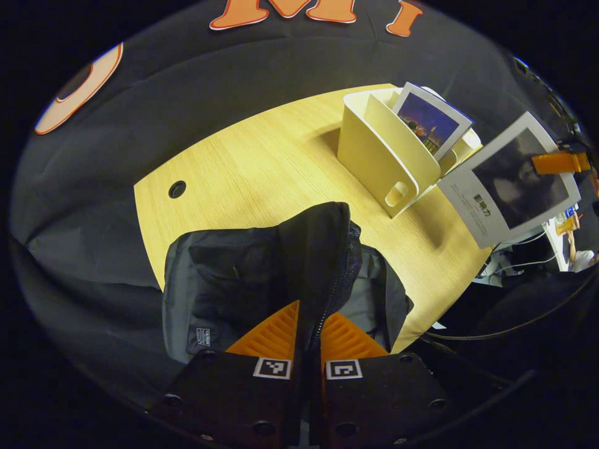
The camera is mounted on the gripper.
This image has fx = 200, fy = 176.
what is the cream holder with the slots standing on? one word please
table
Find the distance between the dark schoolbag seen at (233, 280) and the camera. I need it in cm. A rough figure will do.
32 centimeters
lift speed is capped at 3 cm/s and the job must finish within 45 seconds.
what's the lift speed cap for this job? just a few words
3 cm/s
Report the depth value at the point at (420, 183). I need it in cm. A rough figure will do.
35 centimeters
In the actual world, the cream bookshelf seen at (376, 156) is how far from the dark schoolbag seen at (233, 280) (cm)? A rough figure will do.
36 centimeters
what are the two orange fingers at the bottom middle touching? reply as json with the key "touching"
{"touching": "black bag"}
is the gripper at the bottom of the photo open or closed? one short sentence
it's mostly closed, with its fingers close together.
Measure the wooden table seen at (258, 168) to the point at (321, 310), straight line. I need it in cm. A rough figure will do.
43 centimeters
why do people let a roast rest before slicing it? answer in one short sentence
resting helps the meat hold on to its juices when it's cut.
